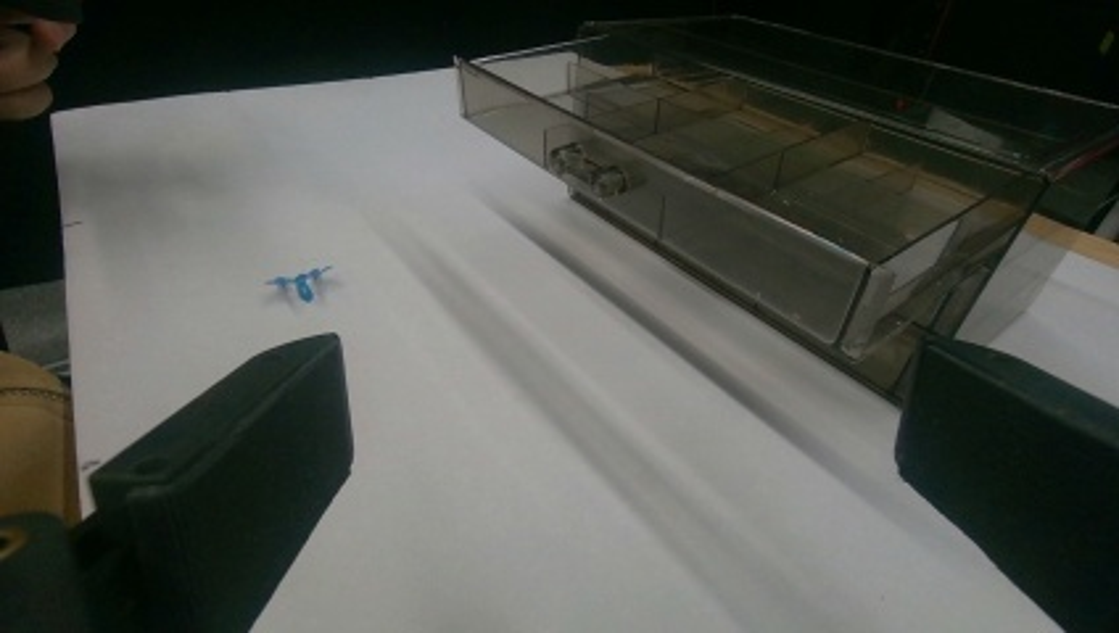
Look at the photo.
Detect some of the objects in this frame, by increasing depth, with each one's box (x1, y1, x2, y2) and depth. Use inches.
transparent plastic drawer box: [457, 18, 1119, 396]; 9.0 in
small blue plastic object: [267, 266, 333, 303]; 11.3 in

